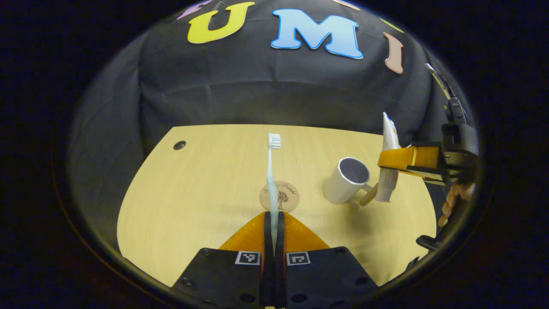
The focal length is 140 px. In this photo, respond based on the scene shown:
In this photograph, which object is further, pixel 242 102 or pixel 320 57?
pixel 242 102

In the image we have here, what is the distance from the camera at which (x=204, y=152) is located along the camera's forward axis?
426 mm

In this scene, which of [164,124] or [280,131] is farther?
[164,124]

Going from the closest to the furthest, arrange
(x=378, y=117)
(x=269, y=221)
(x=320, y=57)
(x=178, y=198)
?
(x=269, y=221) < (x=178, y=198) < (x=320, y=57) < (x=378, y=117)

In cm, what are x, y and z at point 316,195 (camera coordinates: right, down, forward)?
(10.4, 11.1, 31.9)

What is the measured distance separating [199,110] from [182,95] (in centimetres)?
14.5

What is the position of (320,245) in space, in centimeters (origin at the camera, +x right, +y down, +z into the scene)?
(3.2, 7.2, 7.3)

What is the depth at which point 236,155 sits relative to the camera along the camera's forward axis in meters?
0.417

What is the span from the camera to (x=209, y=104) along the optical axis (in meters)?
0.563

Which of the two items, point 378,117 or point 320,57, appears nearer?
point 320,57

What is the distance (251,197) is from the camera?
30.5 cm

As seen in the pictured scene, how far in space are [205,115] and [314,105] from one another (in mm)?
539

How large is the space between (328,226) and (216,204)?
10.46 inches

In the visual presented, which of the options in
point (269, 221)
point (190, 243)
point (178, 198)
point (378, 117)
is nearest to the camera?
point (269, 221)

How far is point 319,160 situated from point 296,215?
217 millimetres

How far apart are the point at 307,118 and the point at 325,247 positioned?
63.0cm

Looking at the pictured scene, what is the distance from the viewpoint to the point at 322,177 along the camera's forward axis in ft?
1.194

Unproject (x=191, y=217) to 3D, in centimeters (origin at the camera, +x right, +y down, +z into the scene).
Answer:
(-20.3, 16.9, 25.2)

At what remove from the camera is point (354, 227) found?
0.244 m

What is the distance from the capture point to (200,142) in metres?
0.468

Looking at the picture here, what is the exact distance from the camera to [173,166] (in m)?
0.372

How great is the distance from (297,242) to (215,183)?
0.302 m

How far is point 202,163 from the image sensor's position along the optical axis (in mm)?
387
